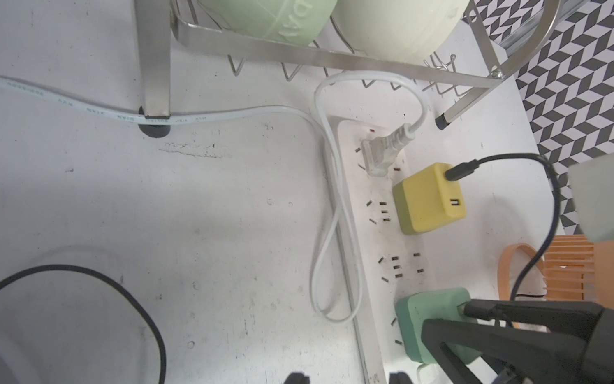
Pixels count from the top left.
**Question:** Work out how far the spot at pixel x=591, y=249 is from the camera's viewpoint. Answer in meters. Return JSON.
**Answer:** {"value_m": 0.287}

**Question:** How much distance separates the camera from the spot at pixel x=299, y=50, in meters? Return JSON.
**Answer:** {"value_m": 0.162}

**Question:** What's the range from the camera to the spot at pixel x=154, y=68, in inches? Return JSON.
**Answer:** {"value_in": 5.8}

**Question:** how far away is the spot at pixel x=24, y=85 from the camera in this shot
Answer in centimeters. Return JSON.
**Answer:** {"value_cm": 16.8}

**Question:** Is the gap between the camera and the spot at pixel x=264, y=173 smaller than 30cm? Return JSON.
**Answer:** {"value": true}

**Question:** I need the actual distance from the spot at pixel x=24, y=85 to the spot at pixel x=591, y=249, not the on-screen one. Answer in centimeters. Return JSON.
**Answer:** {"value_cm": 50.3}

